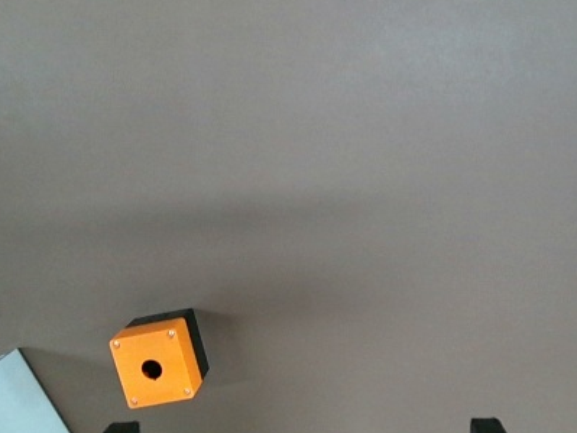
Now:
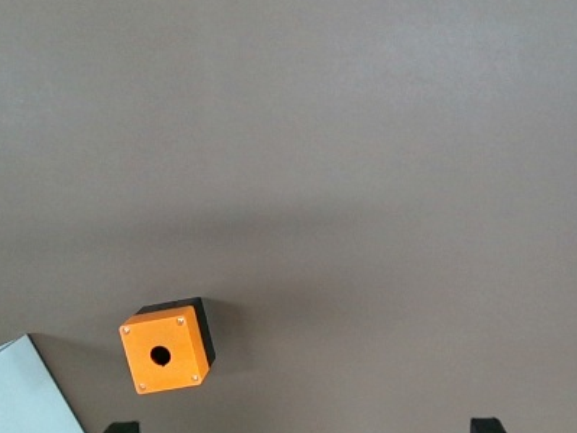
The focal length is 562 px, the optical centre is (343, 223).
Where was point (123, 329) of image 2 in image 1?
[113, 343]
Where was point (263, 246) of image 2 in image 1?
[255, 255]
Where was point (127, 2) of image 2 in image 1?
[111, 9]
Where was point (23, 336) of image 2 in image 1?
[14, 350]
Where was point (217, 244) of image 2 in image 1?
[208, 253]
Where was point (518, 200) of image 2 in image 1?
[513, 204]
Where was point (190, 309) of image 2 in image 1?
[181, 321]
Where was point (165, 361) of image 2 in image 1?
[157, 375]
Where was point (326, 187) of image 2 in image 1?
[317, 194]
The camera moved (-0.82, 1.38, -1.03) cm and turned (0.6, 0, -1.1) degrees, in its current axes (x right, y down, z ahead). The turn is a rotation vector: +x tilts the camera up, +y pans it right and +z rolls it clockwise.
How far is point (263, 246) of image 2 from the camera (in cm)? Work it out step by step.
Same point in image 1: (255, 255)
Lens distortion: small
Without the rotation = (255, 255) rotated by (-0.6, 0, 1.1) degrees = (254, 259)
Disparity in y = 259 - 246 = 13 px
Pixels from centre = 259 - 223 = 36 px
Depth = (focal length × move down - pixels from centre × move ahead) / disparity = (562 × 1.38 - 36 × (-1.03)) / 13 = (775.56 - (-37.08)) / 13 = 812.64 / 13 = 62.5 cm
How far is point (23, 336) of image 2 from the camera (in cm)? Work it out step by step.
Same point in image 1: (14, 350)
Lens distortion: small
Without the rotation = (14, 350) rotated by (-0.6, 0, 1.1) degrees = (11, 350)
Disparity in y = 350 - 336 = 14 px
Pixels from centre = 350 - 223 = 127 px
Depth = (focal length × move down - pixels from centre × move ahead) / disparity = (562 × 1.38 - 127 × (-1.03)) / 14 = (775.56 - (-130.81)) / 14 = 906.37 / 14 = 64.7 cm
